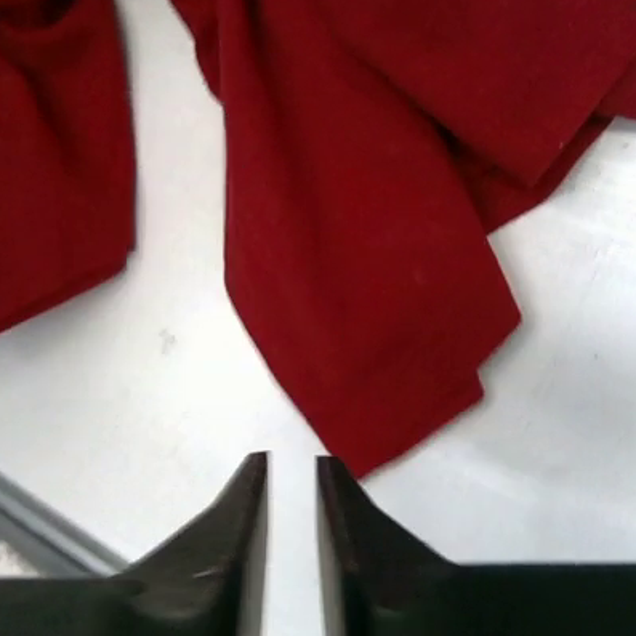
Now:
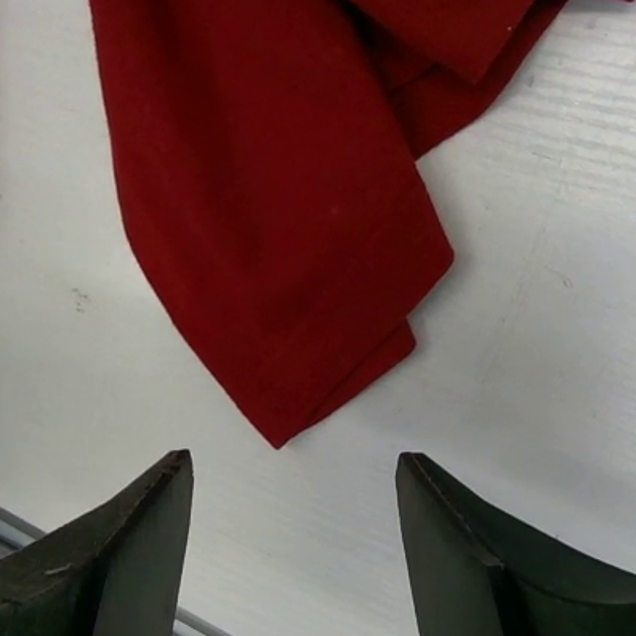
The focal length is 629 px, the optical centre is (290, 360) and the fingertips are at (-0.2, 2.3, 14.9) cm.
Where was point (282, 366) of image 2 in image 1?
[364, 407]
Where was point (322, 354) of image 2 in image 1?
[401, 398]
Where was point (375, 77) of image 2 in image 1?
[454, 168]
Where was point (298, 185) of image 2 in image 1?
[386, 254]
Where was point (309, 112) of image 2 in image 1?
[398, 195]
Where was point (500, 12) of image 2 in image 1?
[554, 132]
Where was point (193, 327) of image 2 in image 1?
[281, 372]
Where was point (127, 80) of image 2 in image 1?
[245, 166]
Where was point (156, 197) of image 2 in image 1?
[258, 261]
